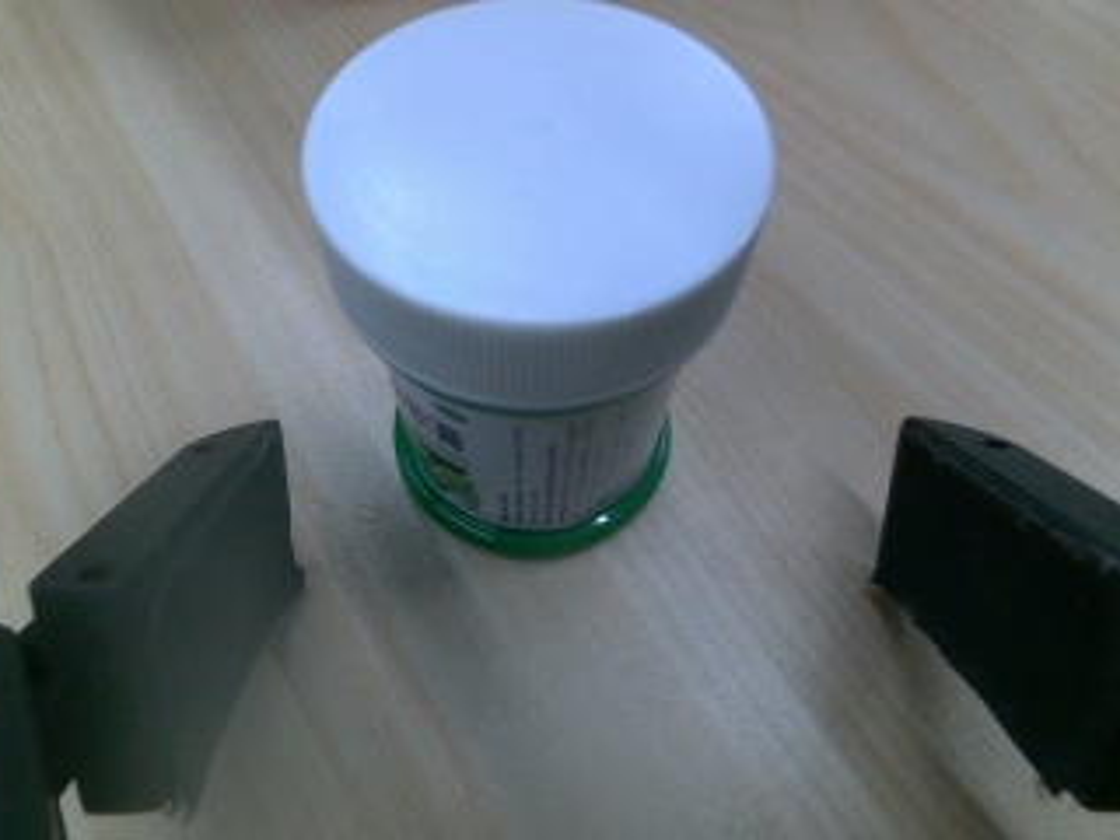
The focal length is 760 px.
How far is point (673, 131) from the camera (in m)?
0.066
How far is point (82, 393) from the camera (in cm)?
11.7
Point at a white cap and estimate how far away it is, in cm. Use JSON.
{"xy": [540, 145], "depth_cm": 6.5}
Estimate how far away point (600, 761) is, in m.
0.092
